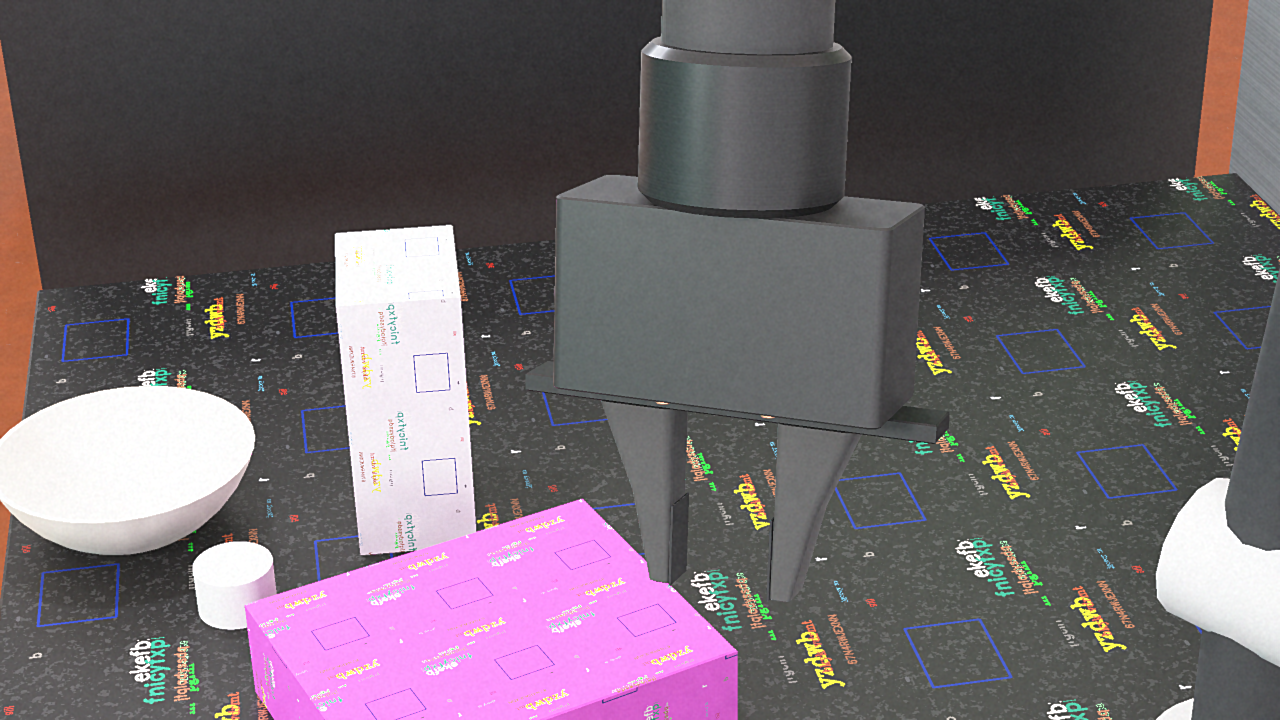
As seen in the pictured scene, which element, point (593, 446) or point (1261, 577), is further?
point (593, 446)

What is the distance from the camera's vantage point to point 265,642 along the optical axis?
1.101m

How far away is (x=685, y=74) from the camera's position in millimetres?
645

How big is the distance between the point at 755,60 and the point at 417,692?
1.637 feet

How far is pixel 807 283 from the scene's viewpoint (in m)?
0.655

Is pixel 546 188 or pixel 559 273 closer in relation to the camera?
pixel 559 273

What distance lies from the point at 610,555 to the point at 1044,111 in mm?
758

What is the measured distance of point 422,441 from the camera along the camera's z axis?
4.018ft

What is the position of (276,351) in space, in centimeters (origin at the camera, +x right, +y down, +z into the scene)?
(-24.0, -0.6, 147.0)

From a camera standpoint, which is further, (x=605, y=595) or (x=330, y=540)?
(x=330, y=540)

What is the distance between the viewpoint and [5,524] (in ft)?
9.991

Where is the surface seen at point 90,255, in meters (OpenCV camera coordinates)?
(-0.413, -0.079, 1.674)

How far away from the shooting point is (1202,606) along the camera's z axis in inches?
38.72

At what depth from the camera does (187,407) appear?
1.330 m

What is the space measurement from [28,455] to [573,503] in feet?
1.106

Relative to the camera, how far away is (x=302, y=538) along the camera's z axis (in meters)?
1.273

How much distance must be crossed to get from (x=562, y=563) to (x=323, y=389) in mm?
334
